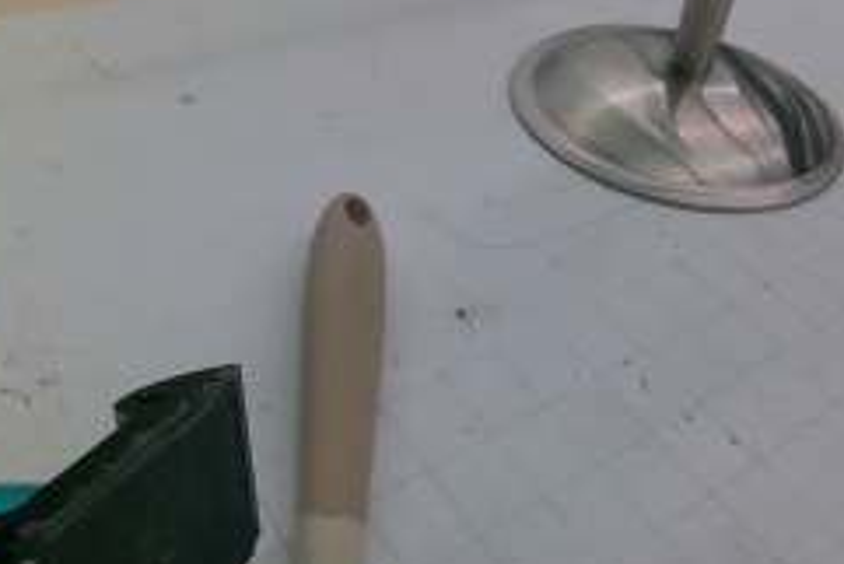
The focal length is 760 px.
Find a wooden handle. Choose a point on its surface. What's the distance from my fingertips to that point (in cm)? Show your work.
Where the fingertips would meet: pixel (590, 410), depth ≈ 11.4 cm
Wooden handle: pixel (348, 257), depth ≈ 21.8 cm
Forward = object depth − fingertip depth = 21.8 − 11.4 = 10.4 cm
Right of the fingertips ≈ -6.0 cm
Down from the fingertips ≈ -3.7 cm
Total distance = √(forward² + right² + down²) = √(10.4² + (-6.0)² + (-3.7)²) = 12.6 cm
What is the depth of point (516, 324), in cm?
23.6
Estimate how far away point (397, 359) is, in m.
0.22
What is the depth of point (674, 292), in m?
0.26
